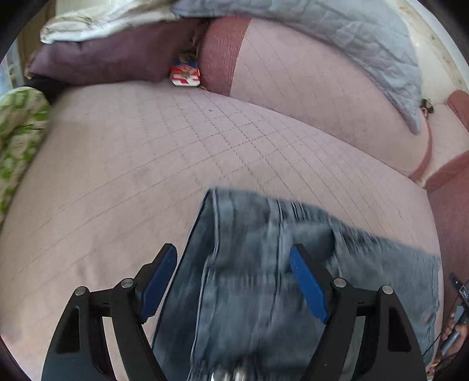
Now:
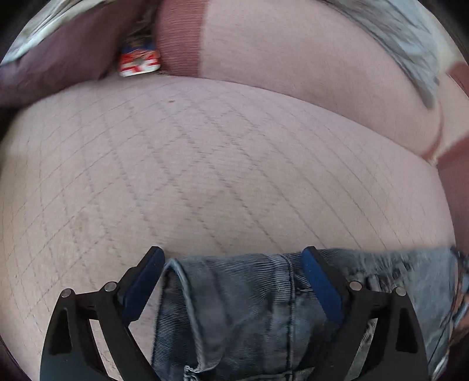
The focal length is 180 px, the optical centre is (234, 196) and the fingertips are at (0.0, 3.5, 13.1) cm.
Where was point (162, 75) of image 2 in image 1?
[202, 90]
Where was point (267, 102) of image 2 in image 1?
[276, 120]
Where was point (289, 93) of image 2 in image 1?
[294, 115]
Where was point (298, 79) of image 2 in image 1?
[303, 106]
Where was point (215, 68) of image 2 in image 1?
[241, 91]
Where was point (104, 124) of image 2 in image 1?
[161, 116]
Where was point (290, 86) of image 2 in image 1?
[295, 110]
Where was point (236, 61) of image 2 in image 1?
[257, 86]
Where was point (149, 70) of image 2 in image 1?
[193, 84]
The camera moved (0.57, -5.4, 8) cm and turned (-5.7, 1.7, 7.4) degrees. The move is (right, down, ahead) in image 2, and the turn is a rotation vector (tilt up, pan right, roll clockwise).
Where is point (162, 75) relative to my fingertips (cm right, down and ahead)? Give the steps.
In image 1: (202, 90)
Lens distortion: too large to triangulate
Estimated depth ≈ 21.4 cm
Right of the camera ≈ -10.9 cm
Down from the camera ≈ -18.6 cm
From the fingertips = (right, down, depth) − fingertips = (-10.9, -18.6, 21.4) − (0.0, 3.5, 13.1) = (-10.9, -22.1, 8.3) cm
Would the fingertips close on that exact spot? no
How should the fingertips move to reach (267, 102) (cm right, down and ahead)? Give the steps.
In image 1: (276, 120)
Lens distortion: too large to triangulate
Estimated depth ≈ 21.5 cm
Right of the camera ≈ 4.4 cm
Down from the camera ≈ -12.6 cm
From the fingertips = (right, down, depth) − fingertips = (4.4, -12.6, 21.5) − (0.0, 3.5, 13.1) = (4.4, -16.1, 8.4) cm
Would the fingertips close on that exact spot? no
